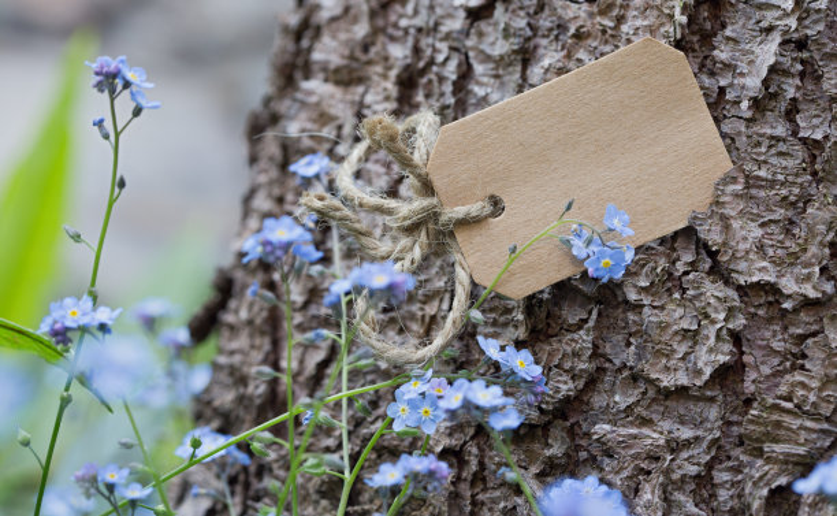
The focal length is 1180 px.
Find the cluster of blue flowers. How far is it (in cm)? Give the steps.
Pixel: (372, 284)
Edge pixels: (328, 289), (415, 279)
Apparent size = √((415 - 328)² + (289 - 279)²) = 88 px
Actual size ≈ 1.6 cm
Distance from the camera = focal length × actual size / apparent size = 1180 × 1.6 / 88 = 21.5 cm
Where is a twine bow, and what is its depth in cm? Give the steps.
Pixel: (402, 221)
Edge pixels: (383, 117), (427, 360)
Apparent size = √((427 - 383)² + (360 - 117)²) = 247 px
Actual size ≈ 5.4 cm
Distance from the camera = focal length × actual size / apparent size = 1180 × 5.4 / 247 = 25.8 cm
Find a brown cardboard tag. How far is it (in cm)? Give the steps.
Pixel: (581, 159)
Edge pixels: (456, 227), (705, 107)
Apparent size = √((705 - 456)² + (227 - 107)²) = 276 px
Actual size ≈ 6.1 cm
Distance from the camera = focal length × actual size / apparent size = 1180 × 6.1 / 276 = 26.1 cm
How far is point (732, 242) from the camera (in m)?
0.26
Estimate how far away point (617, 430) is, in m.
0.26
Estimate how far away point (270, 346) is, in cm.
33.3
